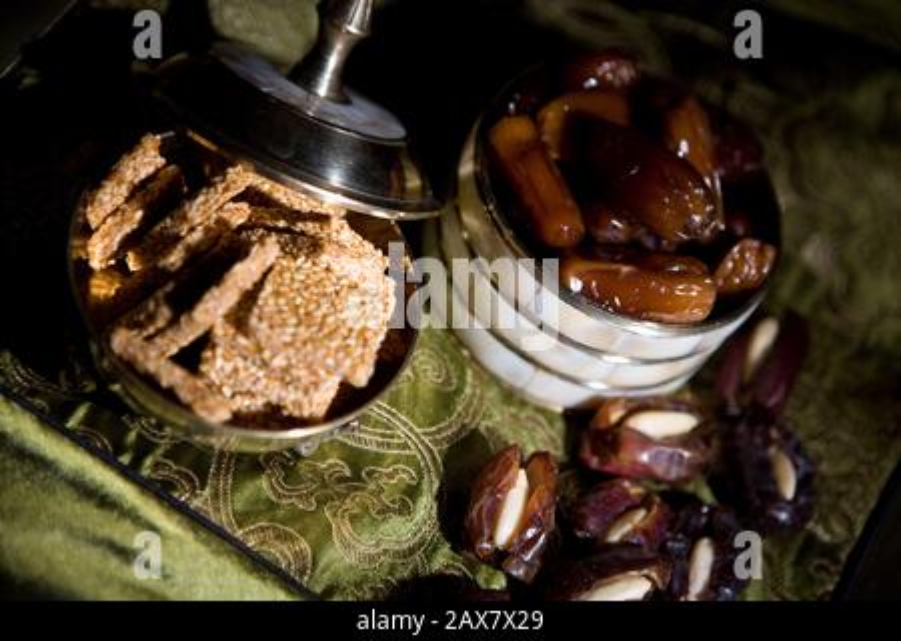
- For this image, determine the depth of the metal container near (559, 311). Report lengths in inches.
- 13.8 inches
- What's the camera's distance to the almond near (511, 511), in inches?
- 13.4 inches
- What's the depth to the sesame brittle piece near (325, 305), in inches?
- 12.5 inches
- Could you check if the dried date fruit near (645, 181) is closer to the camera than 22 inches?
- yes
